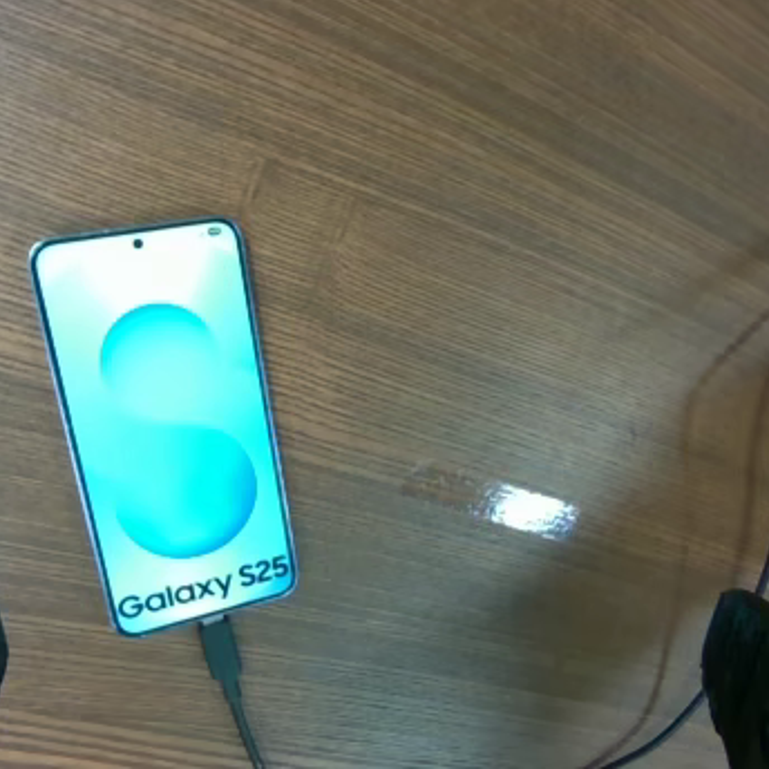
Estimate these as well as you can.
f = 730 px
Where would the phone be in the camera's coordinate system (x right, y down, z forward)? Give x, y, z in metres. -0.075, -0.028, 0.247
